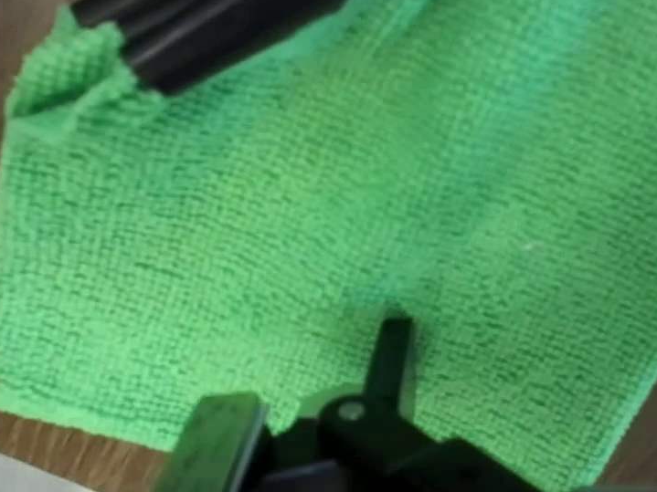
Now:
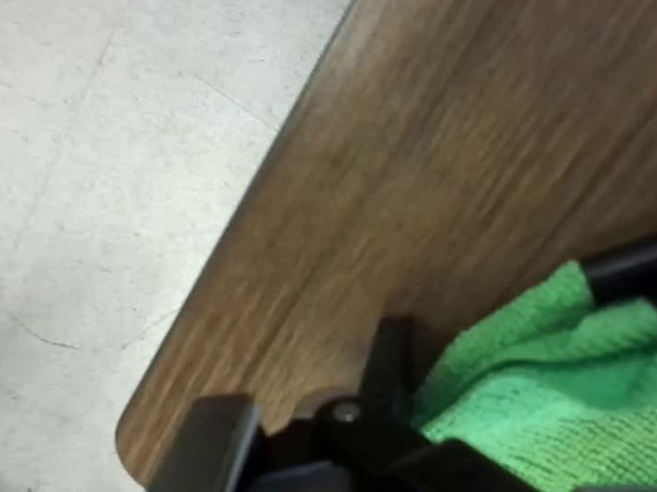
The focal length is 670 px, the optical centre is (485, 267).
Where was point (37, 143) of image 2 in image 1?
out of view
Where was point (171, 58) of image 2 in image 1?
hidden
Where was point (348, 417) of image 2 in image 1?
on the gripper
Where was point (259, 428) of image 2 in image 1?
on the gripper
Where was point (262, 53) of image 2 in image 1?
hidden
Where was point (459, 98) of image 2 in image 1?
out of view
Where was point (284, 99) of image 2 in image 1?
hidden
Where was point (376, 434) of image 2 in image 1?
on the gripper
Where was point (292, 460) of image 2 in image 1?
on the gripper
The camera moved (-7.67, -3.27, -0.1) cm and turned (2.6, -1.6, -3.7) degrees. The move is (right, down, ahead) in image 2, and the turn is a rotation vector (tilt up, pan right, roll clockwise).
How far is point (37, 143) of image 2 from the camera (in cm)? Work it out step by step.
Match in image 1: out of view, so can't triangulate
Estimated depth ~ 86.9 cm
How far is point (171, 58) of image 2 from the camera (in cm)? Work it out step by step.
Match in image 1: hidden, so can't triangulate
Estimated depth ~ 82.1 cm
